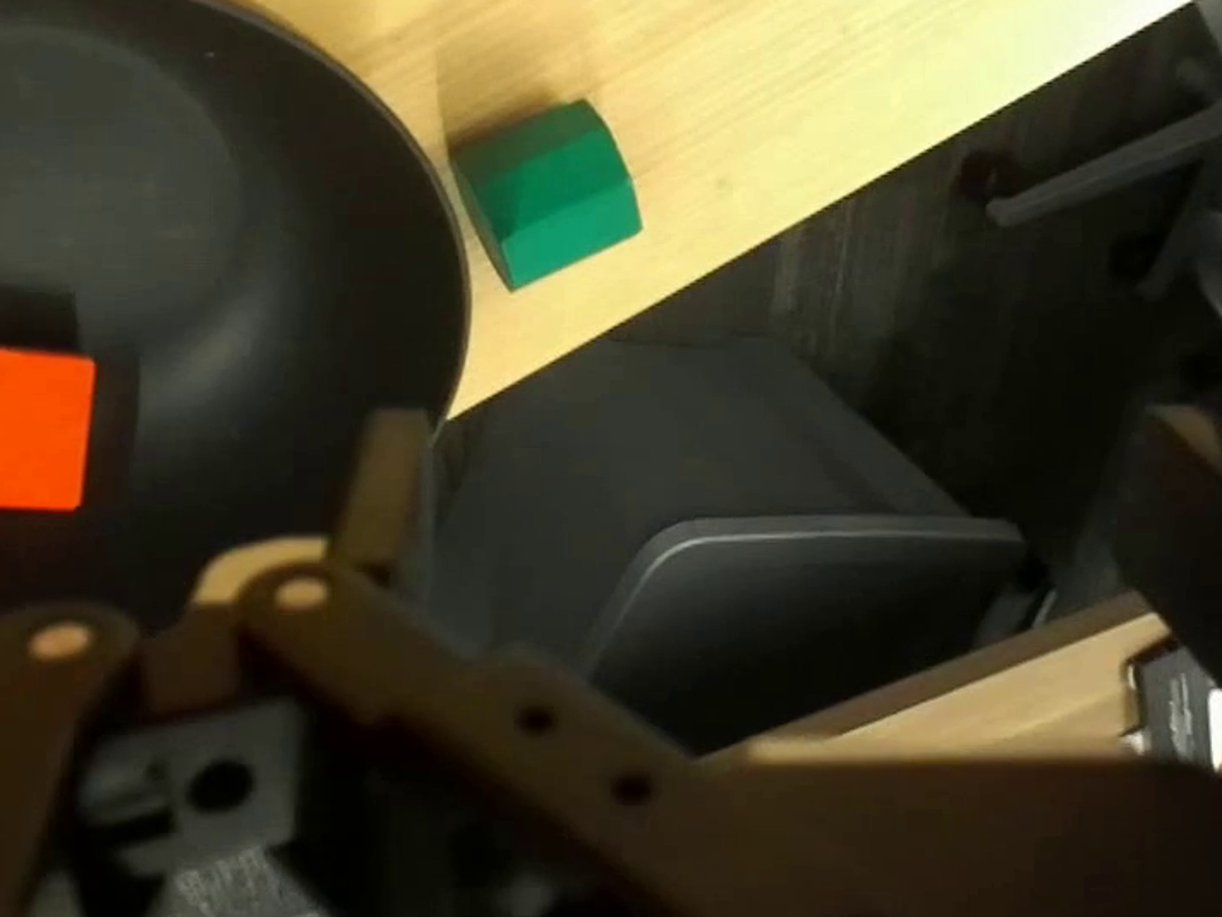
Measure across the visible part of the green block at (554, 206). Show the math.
Real size ≈ 4.1 cm
Opposite edges: (518, 118), (578, 262)
Size in the image = sqrt((578 - 518)^2 + (262 - 118)^2) = 156 px
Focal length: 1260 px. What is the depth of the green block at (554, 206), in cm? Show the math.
Distance = focal length * real size / size in the image = 1260 * 4.1 / 156 = 33.1 cm
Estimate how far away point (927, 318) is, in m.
1.872
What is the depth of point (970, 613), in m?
1.546
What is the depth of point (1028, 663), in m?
1.165
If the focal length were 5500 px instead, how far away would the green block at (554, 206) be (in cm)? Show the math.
Distance = focal length * real size / size in the image = 5500 * 4.1 / 156 = 144.6 cm
